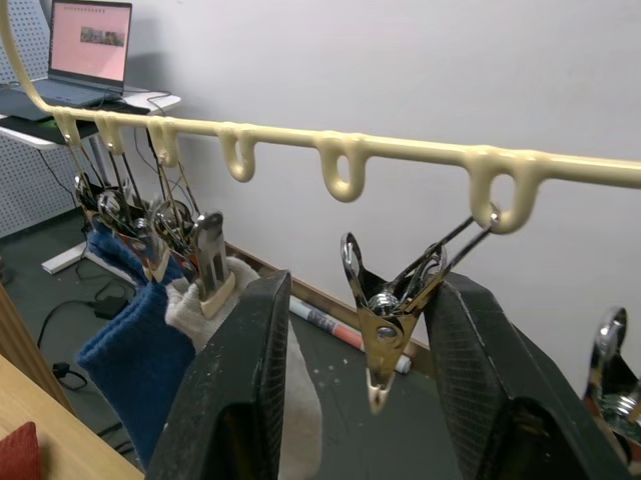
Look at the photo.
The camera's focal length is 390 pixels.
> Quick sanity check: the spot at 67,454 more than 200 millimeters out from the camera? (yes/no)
Yes.
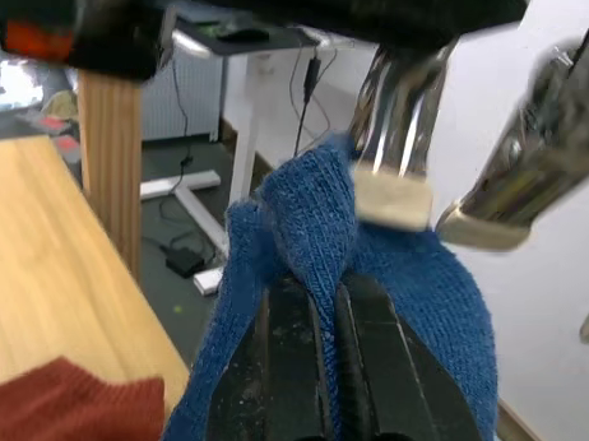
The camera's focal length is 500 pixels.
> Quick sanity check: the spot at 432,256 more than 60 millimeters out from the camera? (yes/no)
Yes.
